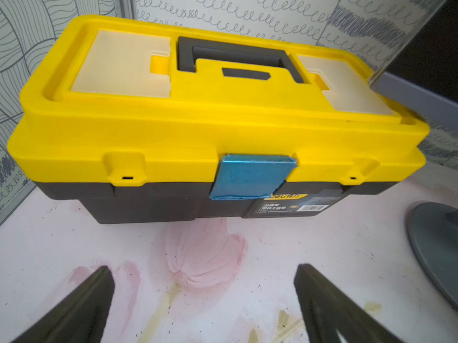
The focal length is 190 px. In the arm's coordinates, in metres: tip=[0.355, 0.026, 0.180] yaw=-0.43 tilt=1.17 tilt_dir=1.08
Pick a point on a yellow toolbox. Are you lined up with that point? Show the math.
Yellow toolbox: pixel (175, 123)
Going straight down, the gripper lands at: (185, 311)
Gap right in the image ≈ -0.023 m
Gap up in the image ≈ 0.082 m
Image right, in the arm's axes = (cos(yaw), sin(yaw)) = (cos(-0.43), sin(-0.43)) = (0.909, -0.417)
Image up, in the arm's axes = (-sin(yaw), cos(yaw)) = (0.417, 0.909)
Move = gap right × image right + gap up × image up = -0.023 × (0.909, -0.417) + 0.082 × (0.417, 0.909) = (0.013, 0.084) m
Target = tip + move = (0.355, 0.026) + (0.013, 0.084) = (0.368, 0.110) m
Length of the move = √(0.013² + 0.084²) = 0.085 m
Lined up (within 0.02 m)? 0.085 ≥ 0.02, so no
